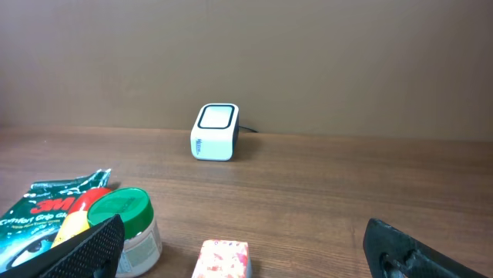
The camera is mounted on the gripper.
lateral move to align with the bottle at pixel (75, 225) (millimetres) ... left by 196
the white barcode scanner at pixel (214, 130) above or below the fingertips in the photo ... above
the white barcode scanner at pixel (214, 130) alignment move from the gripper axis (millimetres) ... left by 64 / down by 129
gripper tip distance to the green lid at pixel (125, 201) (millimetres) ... 230
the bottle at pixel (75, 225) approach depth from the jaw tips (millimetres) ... 146
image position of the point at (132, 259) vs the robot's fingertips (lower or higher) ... lower
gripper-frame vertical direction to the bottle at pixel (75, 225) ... down
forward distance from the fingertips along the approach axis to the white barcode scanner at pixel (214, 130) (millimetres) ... 401
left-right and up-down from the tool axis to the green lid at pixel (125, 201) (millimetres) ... left by 134 / down by 110
